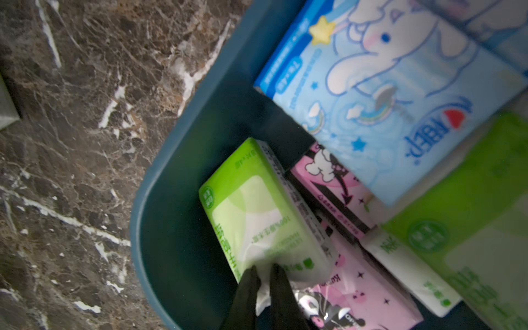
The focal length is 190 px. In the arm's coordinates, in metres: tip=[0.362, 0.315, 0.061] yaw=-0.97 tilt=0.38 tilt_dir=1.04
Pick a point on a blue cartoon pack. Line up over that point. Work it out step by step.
Blue cartoon pack: pixel (385, 94)
Where the gripper would land: (262, 274)
Gap right in the image: about 0.044 m
Gap up in the image: about 0.078 m
Image right, in the arm's axes = (cos(yaw), sin(yaw)) = (cos(-0.97), sin(-0.97)) = (0.565, -0.825)
Image up, in the arm's axes = (-sin(yaw), cos(yaw)) = (0.825, 0.565)
Move = gap right * image right + gap up * image up = 0.044 * (0.565, -0.825) + 0.078 * (0.825, 0.565) = (0.089, 0.008) m
Goal = tip + move = (0.362, 0.315) + (0.089, 0.008) = (0.451, 0.323) m
Length of the move = sqrt(0.089^2 + 0.008^2) = 0.089 m
Lined up before the move (within 0.02 m)? 0.089 >= 0.02, so no
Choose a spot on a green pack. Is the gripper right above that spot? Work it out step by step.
Green pack: pixel (256, 217)
Where the gripper would land: (262, 274)
Gap right in the image: about -0.004 m
Gap up in the image: about 0.028 m
Image right, in the arm's axes = (cos(yaw), sin(yaw)) = (cos(-0.97), sin(-0.97)) = (0.565, -0.825)
Image up, in the arm's axes = (-sin(yaw), cos(yaw)) = (0.825, 0.565)
Move = gap right * image right + gap up * image up = -0.004 * (0.565, -0.825) + 0.028 * (0.825, 0.565) = (0.021, 0.019) m
Goal = tip + move = (0.362, 0.315) + (0.021, 0.019) = (0.383, 0.334) m
Length of the move = sqrt(0.021^2 + 0.019^2) = 0.028 m
Lined up (within 0.02 m)? 0.028 >= 0.02, so no
